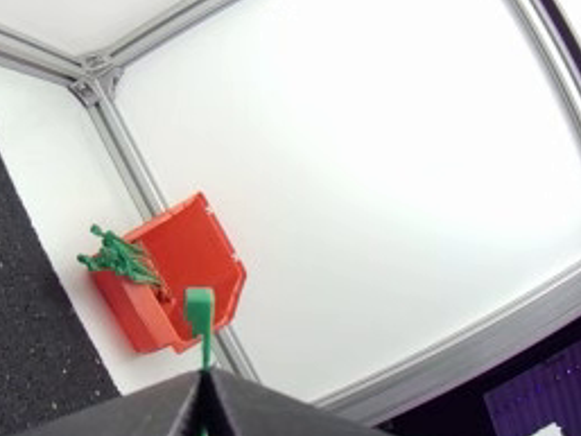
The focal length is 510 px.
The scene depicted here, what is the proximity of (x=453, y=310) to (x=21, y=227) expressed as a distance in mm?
694

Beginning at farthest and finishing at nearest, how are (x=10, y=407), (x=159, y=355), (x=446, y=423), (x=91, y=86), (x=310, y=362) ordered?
(x=446, y=423) > (x=310, y=362) > (x=91, y=86) > (x=159, y=355) > (x=10, y=407)

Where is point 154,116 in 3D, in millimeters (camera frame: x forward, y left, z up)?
(854, 231, 178)

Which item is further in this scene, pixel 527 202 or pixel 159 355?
pixel 527 202

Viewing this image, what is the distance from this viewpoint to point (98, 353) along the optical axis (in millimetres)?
477

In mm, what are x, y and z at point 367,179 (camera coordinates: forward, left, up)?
(843, -128, 64)

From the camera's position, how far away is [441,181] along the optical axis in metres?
0.83

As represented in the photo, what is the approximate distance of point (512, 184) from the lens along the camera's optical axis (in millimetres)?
827

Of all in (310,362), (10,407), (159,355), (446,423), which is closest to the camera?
(10,407)

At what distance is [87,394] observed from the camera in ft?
1.39

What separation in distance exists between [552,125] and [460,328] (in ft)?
1.28

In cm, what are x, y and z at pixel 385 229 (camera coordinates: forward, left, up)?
(84.8, -15.9, -1.8)

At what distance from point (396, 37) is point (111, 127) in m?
0.51

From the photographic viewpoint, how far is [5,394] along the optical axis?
1.051ft

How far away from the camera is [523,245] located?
835 mm

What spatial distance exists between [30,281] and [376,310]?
0.59m

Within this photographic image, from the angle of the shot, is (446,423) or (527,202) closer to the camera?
(527,202)

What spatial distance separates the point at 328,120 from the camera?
2.749 feet

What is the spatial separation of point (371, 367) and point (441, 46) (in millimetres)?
562

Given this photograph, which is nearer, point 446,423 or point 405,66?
point 405,66

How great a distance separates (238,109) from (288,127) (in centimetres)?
8.9

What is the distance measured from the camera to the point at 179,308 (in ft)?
2.36

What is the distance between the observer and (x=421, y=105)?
0.83 meters
